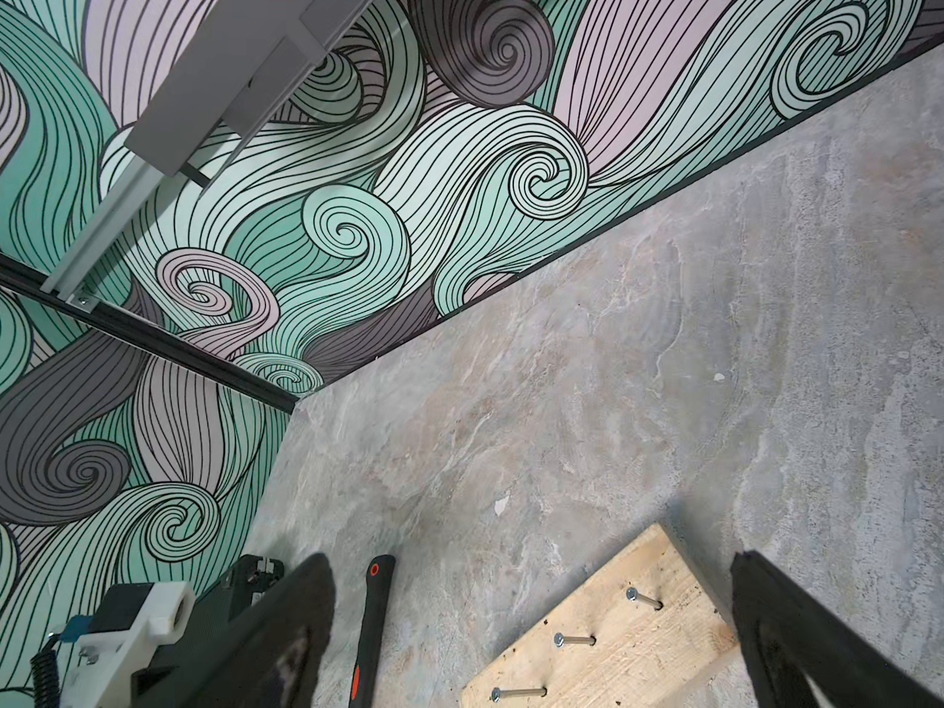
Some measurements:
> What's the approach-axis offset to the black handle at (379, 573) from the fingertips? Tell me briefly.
Approx. 23.2 cm.
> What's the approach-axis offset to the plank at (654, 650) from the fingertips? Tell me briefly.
Approx. 8.5 cm.
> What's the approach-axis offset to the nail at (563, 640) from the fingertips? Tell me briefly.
Approx. 10.3 cm.
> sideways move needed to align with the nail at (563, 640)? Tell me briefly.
2.6 cm to the right or so.
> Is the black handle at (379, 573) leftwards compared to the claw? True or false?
True
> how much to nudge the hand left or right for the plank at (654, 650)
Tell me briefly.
About 8.1 cm to the right.
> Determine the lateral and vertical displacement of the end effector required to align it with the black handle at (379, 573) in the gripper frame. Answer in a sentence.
The gripper should go 16.7 cm to the left and 32.3 cm down.
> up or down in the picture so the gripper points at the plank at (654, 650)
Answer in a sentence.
Go down to aim at the plank at (654, 650).
